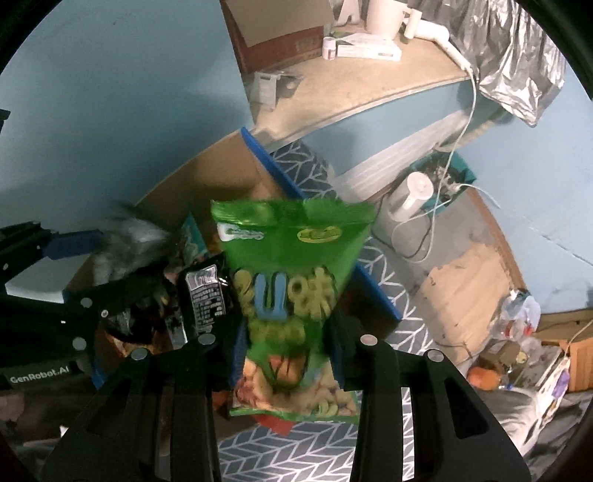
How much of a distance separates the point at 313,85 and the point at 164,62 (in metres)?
0.24

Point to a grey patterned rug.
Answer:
(296,453)

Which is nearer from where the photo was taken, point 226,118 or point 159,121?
point 159,121

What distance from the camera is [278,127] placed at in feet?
0.94

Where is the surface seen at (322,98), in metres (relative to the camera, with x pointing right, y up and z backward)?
(0.053, 0.213, -0.296)

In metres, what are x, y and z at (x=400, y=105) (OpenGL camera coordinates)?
(0.251, 0.298, -0.399)

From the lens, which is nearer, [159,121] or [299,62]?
[159,121]

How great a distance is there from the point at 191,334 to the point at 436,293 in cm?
106.4

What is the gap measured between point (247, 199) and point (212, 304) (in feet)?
0.57

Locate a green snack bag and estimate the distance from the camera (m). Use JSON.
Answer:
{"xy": [289, 274], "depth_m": 0.089}

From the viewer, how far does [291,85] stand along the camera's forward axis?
30.1 centimetres

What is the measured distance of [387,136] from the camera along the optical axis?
52.5 centimetres

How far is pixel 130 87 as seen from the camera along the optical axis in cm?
13.7

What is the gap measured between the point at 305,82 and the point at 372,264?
298 millimetres

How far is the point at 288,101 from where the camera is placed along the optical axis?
0.30 meters

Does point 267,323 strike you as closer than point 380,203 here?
Yes

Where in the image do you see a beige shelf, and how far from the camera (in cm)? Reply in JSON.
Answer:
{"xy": [355, 84], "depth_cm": 30.3}

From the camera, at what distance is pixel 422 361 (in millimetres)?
64

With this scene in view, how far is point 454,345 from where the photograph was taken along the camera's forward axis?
797 mm

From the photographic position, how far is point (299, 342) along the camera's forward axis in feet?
0.30
